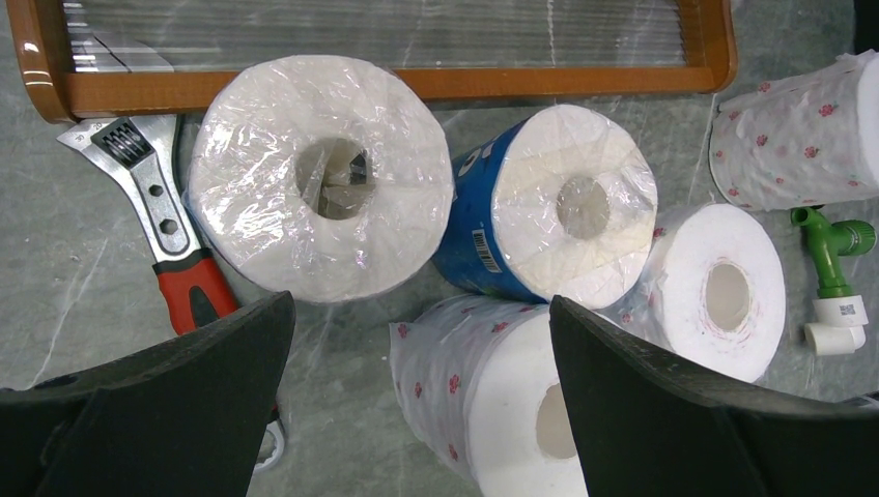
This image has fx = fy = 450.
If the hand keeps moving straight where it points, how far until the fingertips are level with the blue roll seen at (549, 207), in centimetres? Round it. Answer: Approx. 8 centimetres.
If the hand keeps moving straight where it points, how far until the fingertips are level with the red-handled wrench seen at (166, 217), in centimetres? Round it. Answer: Approx. 9 centimetres.
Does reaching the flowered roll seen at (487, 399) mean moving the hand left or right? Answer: Right.
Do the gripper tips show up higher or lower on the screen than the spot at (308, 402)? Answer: The gripper tips are higher in the frame.
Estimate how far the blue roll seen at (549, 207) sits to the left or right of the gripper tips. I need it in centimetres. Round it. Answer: 6 centimetres right, more or less.
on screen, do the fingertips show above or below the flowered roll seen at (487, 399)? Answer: In the image, the fingertips are above the flowered roll seen at (487, 399).
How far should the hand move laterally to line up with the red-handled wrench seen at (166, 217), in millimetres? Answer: About 145 millimetres left, I think.
